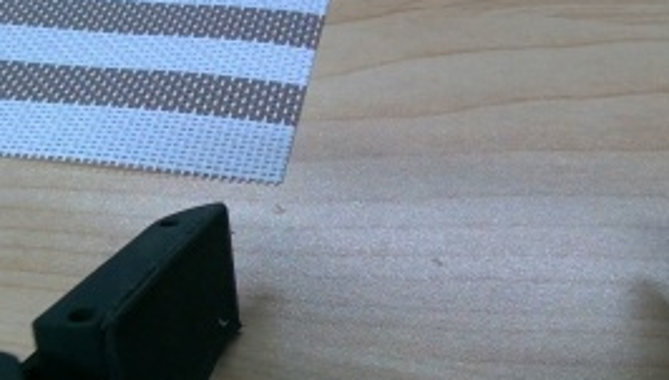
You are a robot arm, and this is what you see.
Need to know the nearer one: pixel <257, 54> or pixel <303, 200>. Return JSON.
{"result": "pixel <303, 200>"}
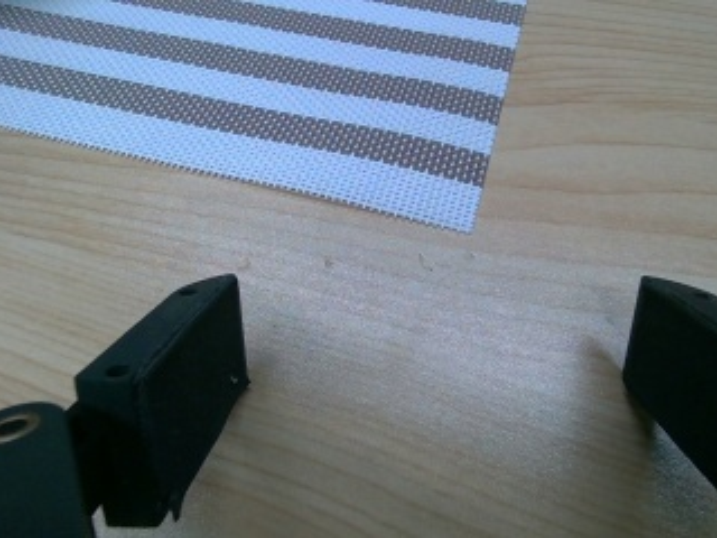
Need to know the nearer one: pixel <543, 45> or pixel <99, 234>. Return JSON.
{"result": "pixel <99, 234>"}
